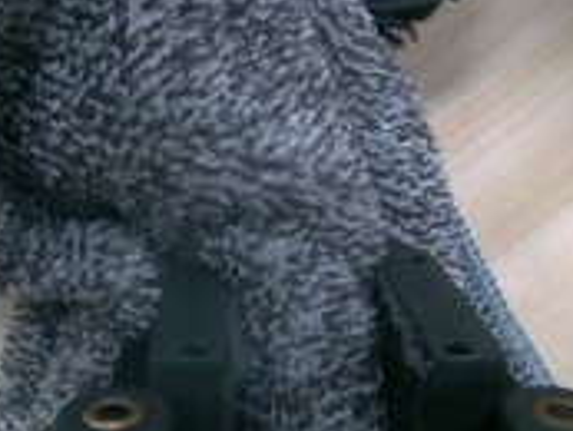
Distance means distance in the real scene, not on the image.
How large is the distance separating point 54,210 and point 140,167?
1.4 centimetres

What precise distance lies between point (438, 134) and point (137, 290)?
0.080 metres

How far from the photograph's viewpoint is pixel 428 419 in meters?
0.073

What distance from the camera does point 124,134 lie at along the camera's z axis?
0.082m

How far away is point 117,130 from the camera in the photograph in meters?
0.082

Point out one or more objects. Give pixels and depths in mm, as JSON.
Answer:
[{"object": "grey terry cloth", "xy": [157, 107], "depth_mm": 82}]

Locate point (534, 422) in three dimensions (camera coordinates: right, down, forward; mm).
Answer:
(23, 19, 68)

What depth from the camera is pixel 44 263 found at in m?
0.087

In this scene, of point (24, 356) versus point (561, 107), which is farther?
point (561, 107)

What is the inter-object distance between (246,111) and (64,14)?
23 mm

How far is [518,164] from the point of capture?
0.488 feet

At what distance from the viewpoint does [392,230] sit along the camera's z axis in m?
0.100

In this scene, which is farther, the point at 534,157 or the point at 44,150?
the point at 534,157

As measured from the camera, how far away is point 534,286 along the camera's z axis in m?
0.140

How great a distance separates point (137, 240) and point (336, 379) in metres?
0.030

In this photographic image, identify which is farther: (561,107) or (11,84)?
(561,107)

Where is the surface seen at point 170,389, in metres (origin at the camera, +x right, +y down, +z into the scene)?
(-0.012, 0.017, 0.069)

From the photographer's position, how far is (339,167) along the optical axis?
0.088 metres
